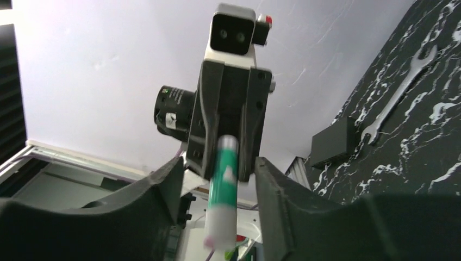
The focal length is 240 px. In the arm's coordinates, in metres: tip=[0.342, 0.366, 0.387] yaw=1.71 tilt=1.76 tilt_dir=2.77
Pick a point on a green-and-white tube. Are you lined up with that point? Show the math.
Green-and-white tube: pixel (221, 211)
Where the gripper would land if lowered straight down: right of the image
Offset right in the image ≈ -0.021 m
Offset up in the image ≈ -0.019 m
Image right, in the arm's axes = (cos(yaw), sin(yaw)) = (cos(1.71), sin(1.71)) = (-0.139, 0.990)
Image up, in the arm's axes = (-sin(yaw), cos(yaw)) = (-0.990, -0.139)
Move = offset right * image right + offset up * image up = -0.021 * (-0.139, 0.990) + (-0.019) * (-0.990, -0.139) = (0.022, -0.018) m
Goal = tip + move = (0.342, 0.366) + (0.022, -0.018) = (0.364, 0.348) m
Length of the move = sqrt(0.022^2 + (-0.018)^2) = 0.028 m
Lined up (within 0.02 m)? 0.028 >= 0.02, so no
